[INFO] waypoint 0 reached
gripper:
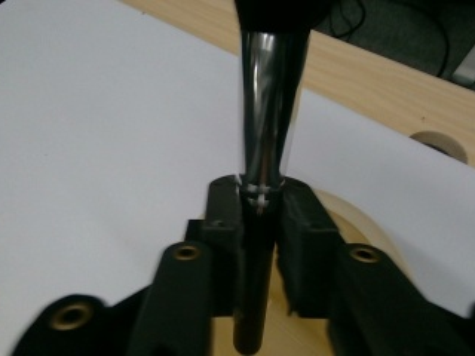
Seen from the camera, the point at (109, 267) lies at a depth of 23.3 centimetres.
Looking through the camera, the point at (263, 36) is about 7.7 centimetres away.
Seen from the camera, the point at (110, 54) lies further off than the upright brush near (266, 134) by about 26.1 centimetres.
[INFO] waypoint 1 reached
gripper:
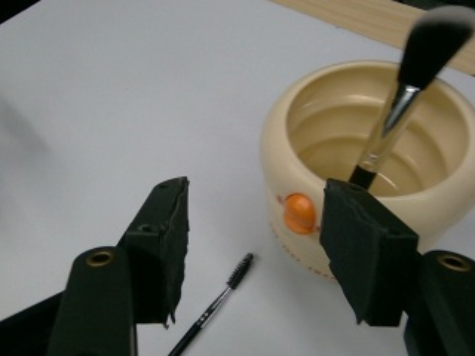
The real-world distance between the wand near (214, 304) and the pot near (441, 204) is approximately 14.4 centimetres.
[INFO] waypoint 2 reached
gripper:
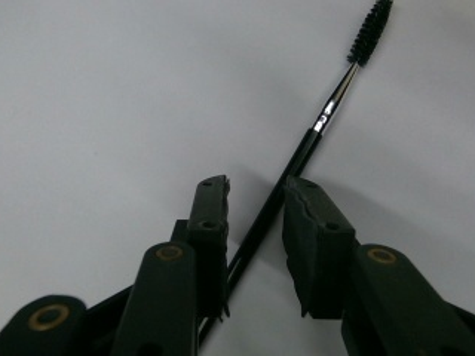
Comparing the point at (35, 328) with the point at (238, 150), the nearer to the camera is the point at (35, 328).
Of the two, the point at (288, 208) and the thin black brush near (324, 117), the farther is the thin black brush near (324, 117).
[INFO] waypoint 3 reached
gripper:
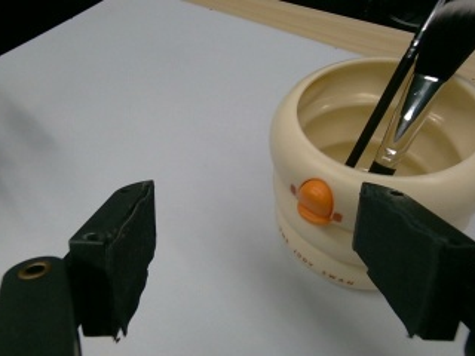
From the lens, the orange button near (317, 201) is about 13.6 centimetres away.
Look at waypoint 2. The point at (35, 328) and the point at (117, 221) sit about 7.6 centimetres from each other.
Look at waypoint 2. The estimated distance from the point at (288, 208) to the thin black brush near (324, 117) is 4.5 centimetres.
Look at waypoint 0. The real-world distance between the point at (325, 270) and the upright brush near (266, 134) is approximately 3.8 centimetres.
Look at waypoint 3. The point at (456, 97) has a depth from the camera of 15.8 centimetres.
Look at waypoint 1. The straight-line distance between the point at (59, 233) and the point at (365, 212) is 25.4 centimetres.
